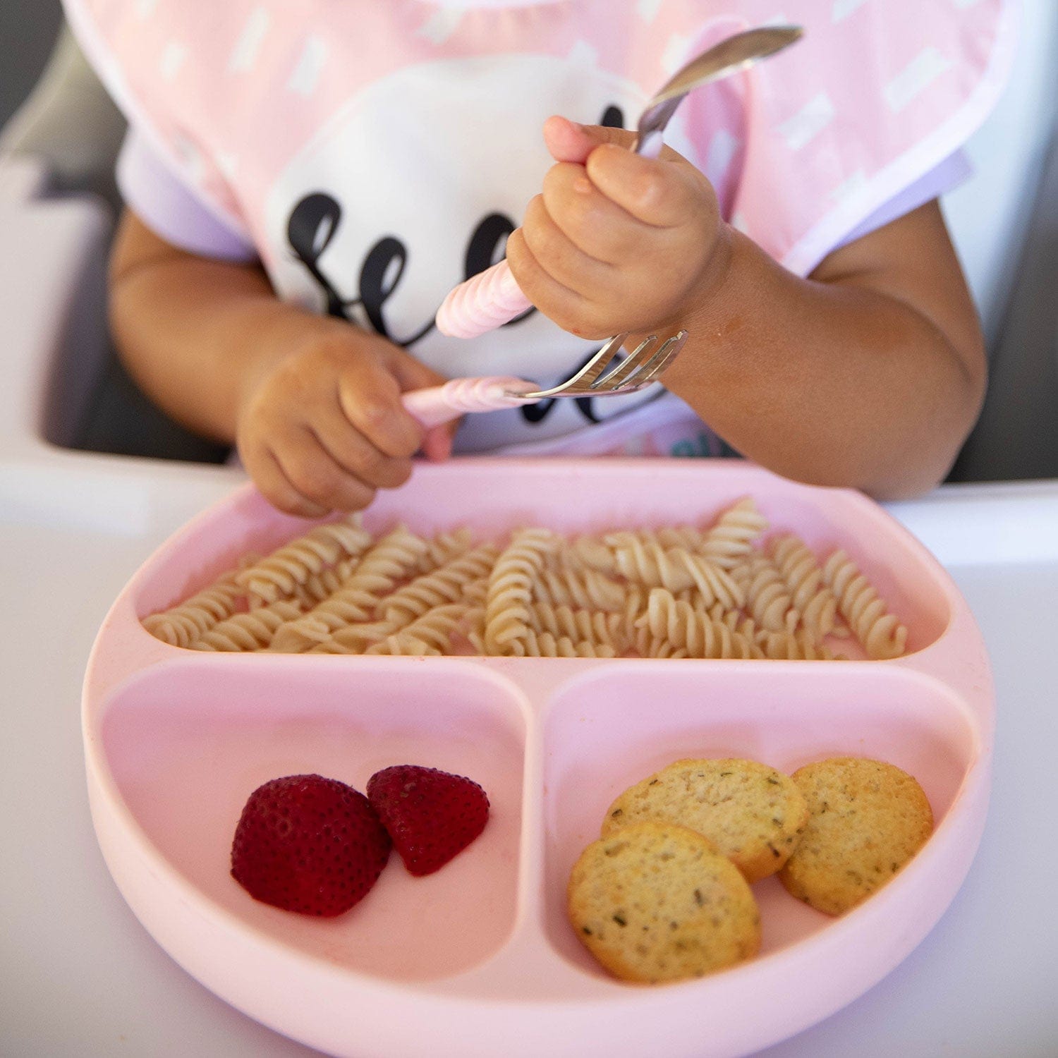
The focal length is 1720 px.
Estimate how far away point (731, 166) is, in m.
0.514
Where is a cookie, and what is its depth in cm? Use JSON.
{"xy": [723, 808], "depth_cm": 37.2}
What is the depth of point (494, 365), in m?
0.530
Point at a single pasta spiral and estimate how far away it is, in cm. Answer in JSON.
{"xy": [357, 592], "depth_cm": 45.3}
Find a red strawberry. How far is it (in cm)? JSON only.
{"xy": [308, 846], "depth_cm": 36.0}
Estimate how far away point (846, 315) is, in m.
0.453
